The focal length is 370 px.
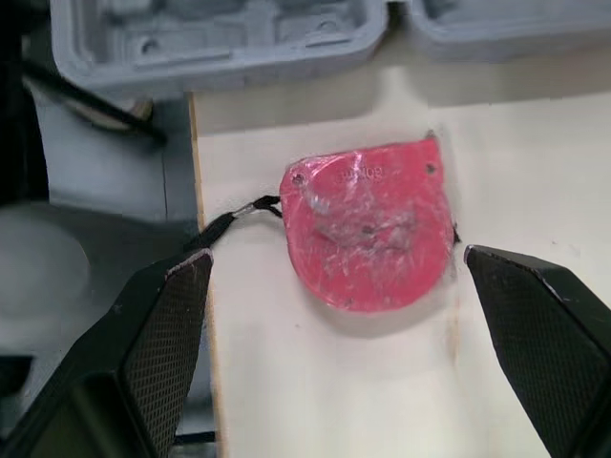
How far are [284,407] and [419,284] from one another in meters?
0.067

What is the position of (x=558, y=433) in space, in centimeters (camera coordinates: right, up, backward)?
(4.5, -3.7, -6.6)

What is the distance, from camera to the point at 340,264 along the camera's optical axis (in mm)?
129

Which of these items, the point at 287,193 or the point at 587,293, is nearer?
the point at 587,293

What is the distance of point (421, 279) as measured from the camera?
12.7 centimetres

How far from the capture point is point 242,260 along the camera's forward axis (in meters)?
0.143

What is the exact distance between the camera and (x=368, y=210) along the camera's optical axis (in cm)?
13.0

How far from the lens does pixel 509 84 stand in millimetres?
144

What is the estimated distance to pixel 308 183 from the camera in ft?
0.434

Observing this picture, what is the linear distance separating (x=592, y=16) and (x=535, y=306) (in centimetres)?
12.0

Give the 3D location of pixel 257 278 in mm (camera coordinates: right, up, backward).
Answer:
(-19, -19, -142)

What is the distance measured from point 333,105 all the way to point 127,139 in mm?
869

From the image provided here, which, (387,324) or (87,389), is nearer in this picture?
(87,389)

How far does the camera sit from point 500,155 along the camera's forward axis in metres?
0.143

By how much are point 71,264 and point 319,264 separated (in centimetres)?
16.7

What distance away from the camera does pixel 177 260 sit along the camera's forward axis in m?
0.089

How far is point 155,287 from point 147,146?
0.906 meters

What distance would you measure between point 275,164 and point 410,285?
0.068m

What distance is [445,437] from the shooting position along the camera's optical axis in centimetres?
13.2

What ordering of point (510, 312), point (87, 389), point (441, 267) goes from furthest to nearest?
point (441, 267), point (510, 312), point (87, 389)

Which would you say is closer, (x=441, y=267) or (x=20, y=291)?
(x=441, y=267)

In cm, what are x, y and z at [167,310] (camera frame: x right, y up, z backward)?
(-2.7, -1.6, -7.2)

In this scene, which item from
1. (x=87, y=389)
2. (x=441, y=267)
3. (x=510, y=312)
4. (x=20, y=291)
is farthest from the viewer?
(x=20, y=291)
